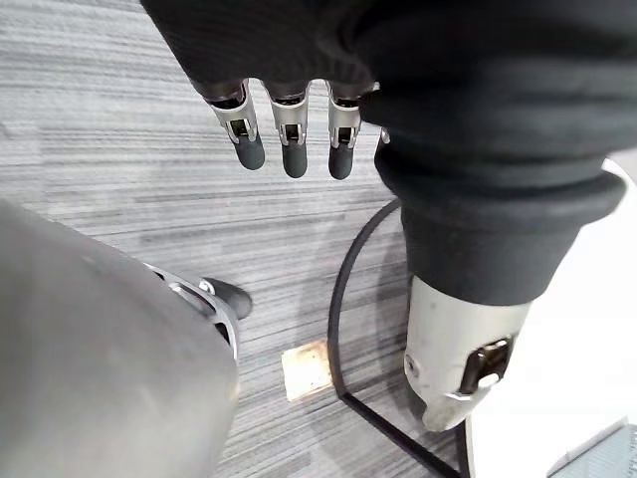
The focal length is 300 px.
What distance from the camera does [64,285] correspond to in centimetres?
10.3

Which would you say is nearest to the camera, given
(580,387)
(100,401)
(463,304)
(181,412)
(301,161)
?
(463,304)

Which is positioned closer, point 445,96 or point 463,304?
point 445,96

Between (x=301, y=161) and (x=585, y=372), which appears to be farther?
(x=585, y=372)

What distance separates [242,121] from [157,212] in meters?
0.453

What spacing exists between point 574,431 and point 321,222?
1.904ft

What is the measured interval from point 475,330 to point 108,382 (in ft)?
0.376

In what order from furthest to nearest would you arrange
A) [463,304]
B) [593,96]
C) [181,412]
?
[181,412] > [463,304] > [593,96]

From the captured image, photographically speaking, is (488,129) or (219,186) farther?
(219,186)

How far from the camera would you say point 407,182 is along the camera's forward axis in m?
0.065

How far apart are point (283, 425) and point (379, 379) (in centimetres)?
25.5

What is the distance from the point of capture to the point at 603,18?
3.8 cm

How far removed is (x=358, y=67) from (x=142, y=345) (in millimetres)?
127

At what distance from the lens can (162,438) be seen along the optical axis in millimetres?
115

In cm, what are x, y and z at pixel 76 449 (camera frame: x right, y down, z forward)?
(-7.1, 5.7, 8.4)

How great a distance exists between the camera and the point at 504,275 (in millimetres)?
66

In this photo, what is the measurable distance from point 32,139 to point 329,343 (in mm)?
630

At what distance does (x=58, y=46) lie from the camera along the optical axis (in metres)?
0.471

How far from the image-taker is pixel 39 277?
9.6 cm

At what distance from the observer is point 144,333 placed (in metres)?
0.127

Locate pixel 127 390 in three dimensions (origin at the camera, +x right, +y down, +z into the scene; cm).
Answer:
(-6.9, 5.0, 10.5)

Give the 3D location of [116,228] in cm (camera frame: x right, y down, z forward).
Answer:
(-34.4, -3.3, 49.6)

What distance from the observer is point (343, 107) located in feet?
0.463
